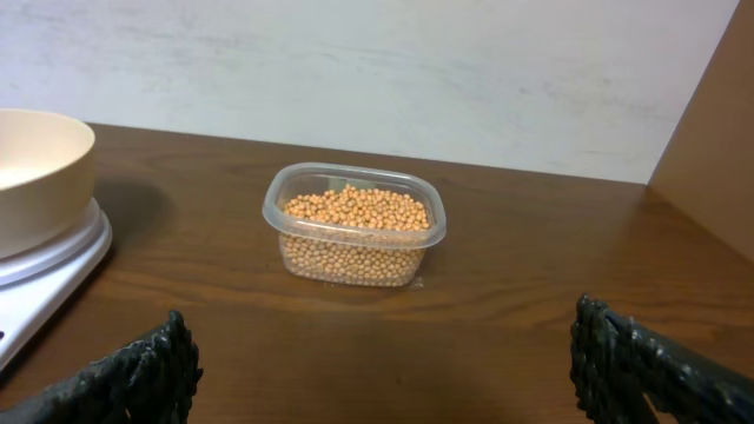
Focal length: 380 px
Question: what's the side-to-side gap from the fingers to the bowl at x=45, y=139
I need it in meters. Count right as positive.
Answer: -0.291

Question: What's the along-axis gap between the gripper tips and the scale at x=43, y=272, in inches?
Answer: 6.4

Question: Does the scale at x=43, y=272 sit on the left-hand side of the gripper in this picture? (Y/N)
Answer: Y

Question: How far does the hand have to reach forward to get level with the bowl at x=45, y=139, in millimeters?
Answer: 255

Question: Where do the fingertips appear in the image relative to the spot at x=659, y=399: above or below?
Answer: above

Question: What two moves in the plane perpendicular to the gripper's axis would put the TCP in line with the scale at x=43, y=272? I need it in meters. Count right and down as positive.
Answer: [-0.246, 0.088]

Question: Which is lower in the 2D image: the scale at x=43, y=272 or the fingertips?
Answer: the fingertips

